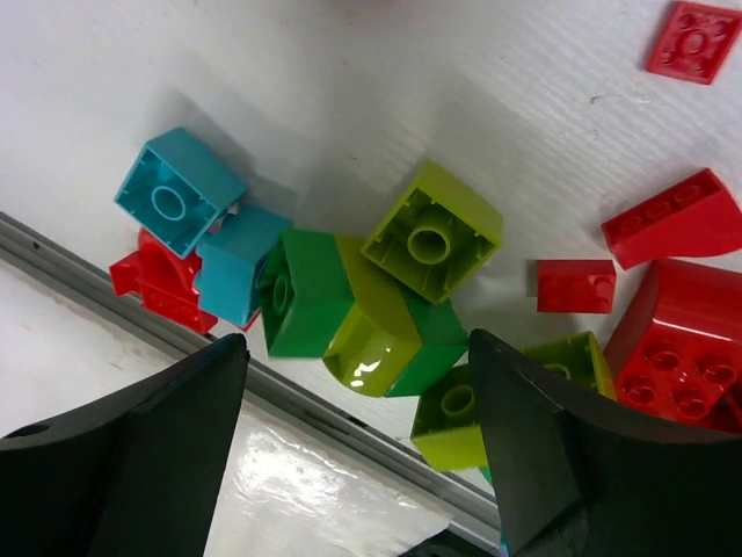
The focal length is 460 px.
remaining stroke from fingertips to the green brick near (442, 231): 17 mm
remaining stroke from fingertips to the cyan lego near (179, 188): 44 mm
sideways alignment to the cyan lego near (179, 188): 61 mm to the left
the green brick near (442, 231) offset from gripper (L/R): 26 mm to the right
